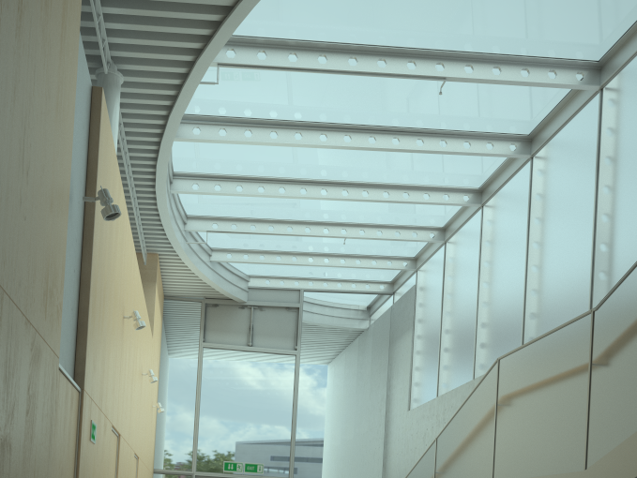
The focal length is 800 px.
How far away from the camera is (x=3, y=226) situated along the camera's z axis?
3125mm

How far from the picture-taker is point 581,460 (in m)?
4.86

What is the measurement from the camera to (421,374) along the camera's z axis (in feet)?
47.1

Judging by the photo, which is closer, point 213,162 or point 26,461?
point 26,461

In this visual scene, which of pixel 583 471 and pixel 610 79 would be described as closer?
pixel 583 471

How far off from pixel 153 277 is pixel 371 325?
5.28 meters

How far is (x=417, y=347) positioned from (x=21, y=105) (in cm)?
1205

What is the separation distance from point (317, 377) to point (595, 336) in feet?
38.7

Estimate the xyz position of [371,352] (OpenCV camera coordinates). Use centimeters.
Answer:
(110, 228, 1684)

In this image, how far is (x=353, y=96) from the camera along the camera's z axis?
32.3 ft

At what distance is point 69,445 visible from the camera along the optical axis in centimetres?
491

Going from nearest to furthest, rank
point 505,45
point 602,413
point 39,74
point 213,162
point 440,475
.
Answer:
point 39,74
point 602,413
point 440,475
point 505,45
point 213,162

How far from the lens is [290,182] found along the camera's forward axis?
39.8ft

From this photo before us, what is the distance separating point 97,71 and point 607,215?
5.08 meters

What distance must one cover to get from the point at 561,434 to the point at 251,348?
11.7m

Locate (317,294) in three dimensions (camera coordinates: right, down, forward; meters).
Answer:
(-0.02, 1.12, 17.06)

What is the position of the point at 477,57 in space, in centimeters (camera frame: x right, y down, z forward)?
(160, -172, 913)

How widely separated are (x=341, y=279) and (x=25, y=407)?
13.8m

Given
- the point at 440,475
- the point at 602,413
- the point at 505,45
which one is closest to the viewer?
the point at 602,413

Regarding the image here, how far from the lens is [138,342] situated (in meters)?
10.0

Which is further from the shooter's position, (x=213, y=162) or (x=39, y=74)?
(x=213, y=162)

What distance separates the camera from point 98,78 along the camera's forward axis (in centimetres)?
803

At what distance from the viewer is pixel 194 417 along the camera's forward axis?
51.8 ft
